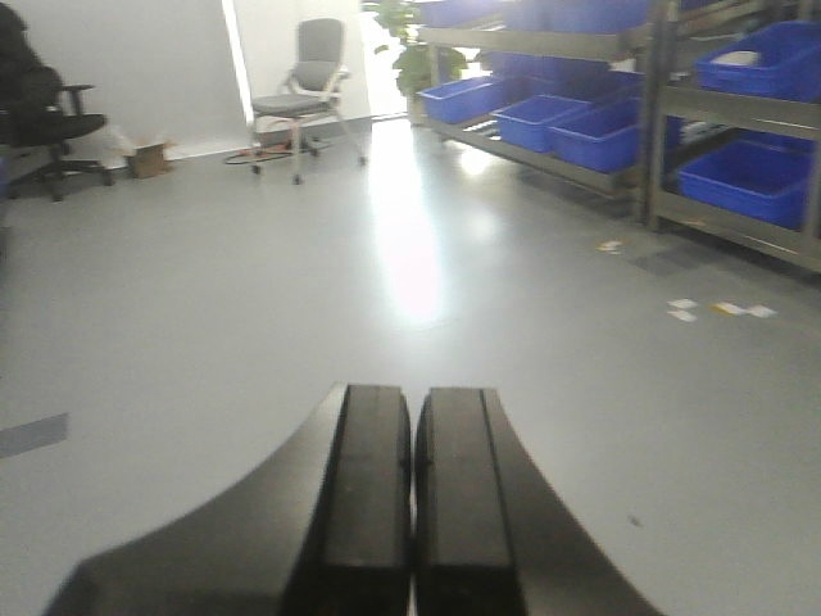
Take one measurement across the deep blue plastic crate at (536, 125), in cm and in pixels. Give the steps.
Physical size ≈ 43.6 cm
Endpoints: (503, 139), (588, 104)
Size in pixels = √((588 - 503)² + (139 - 104)²) = 92 px
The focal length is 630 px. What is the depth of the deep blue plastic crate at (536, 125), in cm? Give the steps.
Distance from the camera = focal length · physical size / size in pixels = 630 · 43.6 / 92 = 298.6 cm
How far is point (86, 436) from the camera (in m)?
1.667
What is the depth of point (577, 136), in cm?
270.4
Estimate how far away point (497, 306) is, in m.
2.148
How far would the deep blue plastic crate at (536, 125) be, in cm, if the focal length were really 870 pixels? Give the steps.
Distance from the camera = focal length · physical size / size in pixels = 870 · 43.6 / 92 = 412.3 cm
